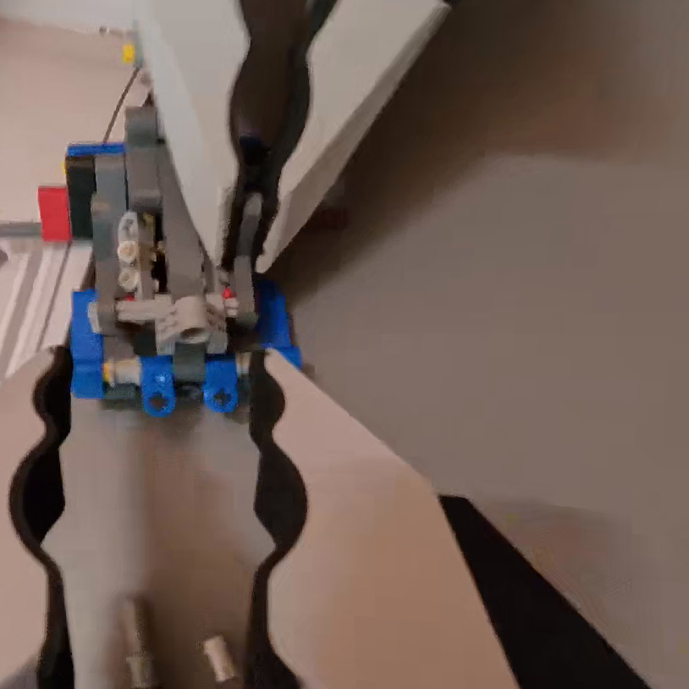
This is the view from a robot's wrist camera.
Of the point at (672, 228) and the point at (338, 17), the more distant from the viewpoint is the point at (672, 228).
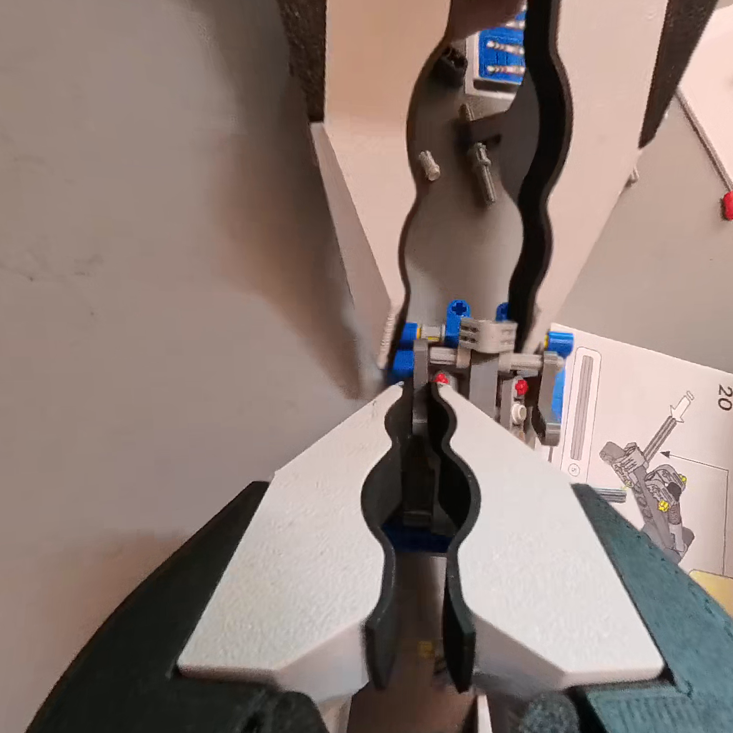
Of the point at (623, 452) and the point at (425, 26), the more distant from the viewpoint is the point at (623, 452).
